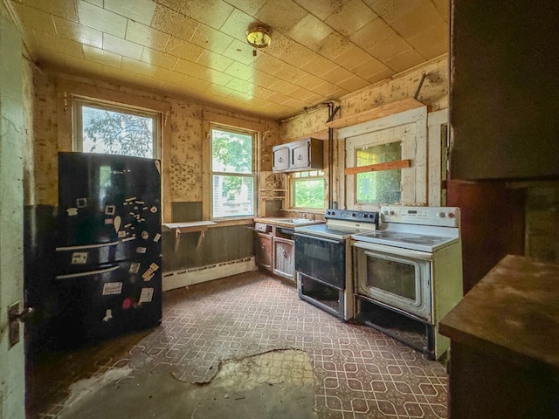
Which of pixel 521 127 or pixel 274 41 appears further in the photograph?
pixel 274 41

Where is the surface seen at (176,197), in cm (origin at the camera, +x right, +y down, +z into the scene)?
(-150, -17, 354)

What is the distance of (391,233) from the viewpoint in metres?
2.60

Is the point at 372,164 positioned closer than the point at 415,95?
No

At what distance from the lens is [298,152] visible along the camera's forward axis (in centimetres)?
387

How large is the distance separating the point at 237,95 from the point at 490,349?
366cm

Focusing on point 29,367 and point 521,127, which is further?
point 29,367

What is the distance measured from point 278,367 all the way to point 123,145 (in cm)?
313

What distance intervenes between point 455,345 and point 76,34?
10.7 ft

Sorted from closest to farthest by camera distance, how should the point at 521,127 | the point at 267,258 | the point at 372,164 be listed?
the point at 521,127
the point at 372,164
the point at 267,258

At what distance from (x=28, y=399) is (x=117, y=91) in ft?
10.2

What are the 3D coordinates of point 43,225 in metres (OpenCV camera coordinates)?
(-2.31, 0.16, 2.36)

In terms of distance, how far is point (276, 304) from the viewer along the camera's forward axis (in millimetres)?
2998

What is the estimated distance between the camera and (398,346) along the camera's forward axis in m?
2.12

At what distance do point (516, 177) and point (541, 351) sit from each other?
36cm

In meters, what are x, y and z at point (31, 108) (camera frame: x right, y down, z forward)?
(-2.53, -1.03, 2.46)

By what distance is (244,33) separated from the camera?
6.96ft

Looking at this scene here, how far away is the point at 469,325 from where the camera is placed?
0.59 metres

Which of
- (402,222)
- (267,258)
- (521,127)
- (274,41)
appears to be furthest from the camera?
(267,258)

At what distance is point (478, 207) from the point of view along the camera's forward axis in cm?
194

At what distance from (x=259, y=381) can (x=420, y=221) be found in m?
2.09

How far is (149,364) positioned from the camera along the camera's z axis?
1.92 m

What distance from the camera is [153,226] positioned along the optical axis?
2.46 metres
